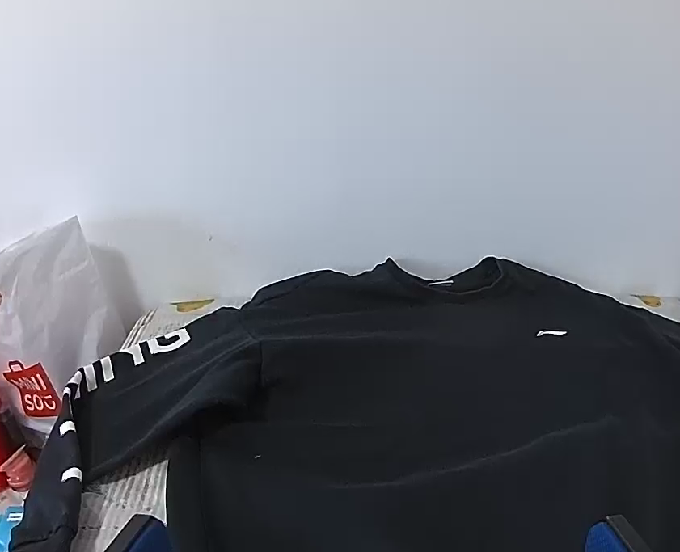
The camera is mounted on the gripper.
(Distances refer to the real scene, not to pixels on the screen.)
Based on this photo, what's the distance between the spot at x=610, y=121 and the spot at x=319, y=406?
around 62 cm
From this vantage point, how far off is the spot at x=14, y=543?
around 32 cm
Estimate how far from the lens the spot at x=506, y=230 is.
around 75 cm
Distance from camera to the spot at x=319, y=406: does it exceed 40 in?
no
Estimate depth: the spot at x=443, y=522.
around 33 cm
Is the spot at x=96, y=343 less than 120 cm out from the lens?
yes
